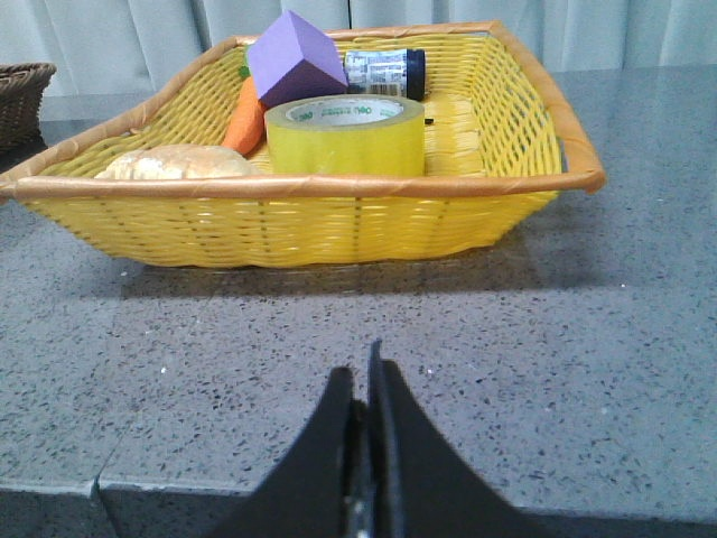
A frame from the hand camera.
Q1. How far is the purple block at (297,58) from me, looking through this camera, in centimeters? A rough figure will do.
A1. 46cm.

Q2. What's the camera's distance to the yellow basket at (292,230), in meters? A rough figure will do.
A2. 0.28m.

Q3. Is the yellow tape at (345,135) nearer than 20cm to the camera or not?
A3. No.

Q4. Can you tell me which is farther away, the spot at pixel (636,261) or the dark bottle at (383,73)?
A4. The dark bottle at (383,73).

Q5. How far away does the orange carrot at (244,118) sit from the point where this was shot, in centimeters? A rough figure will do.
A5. 47cm.

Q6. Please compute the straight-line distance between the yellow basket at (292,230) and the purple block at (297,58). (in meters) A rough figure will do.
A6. 0.23m.

